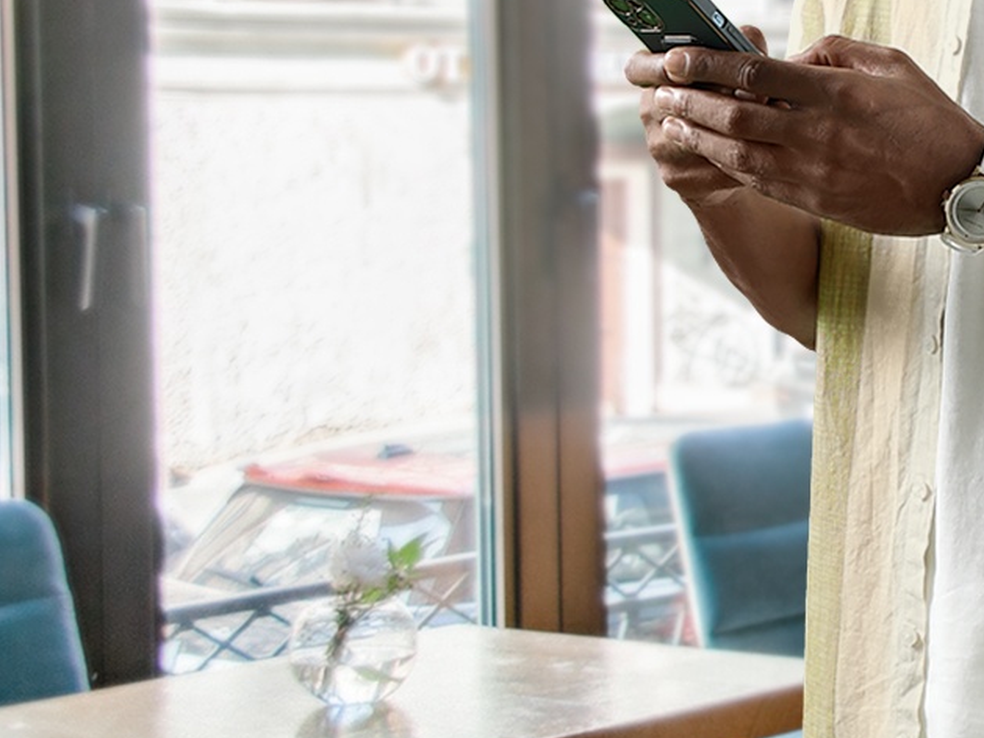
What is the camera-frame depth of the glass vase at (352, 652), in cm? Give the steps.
Edges: (286, 651), (416, 651)
Physical size across the line of sight ≈ 13.0 cm
Size in pixels = 416 − 286 = 130 px
Focal length ≈ 2360 px
Distance from the camera = focal length × physical size ÷ size in pixels = 2360 × 13.0 ÷ 130 = 236.0 cm
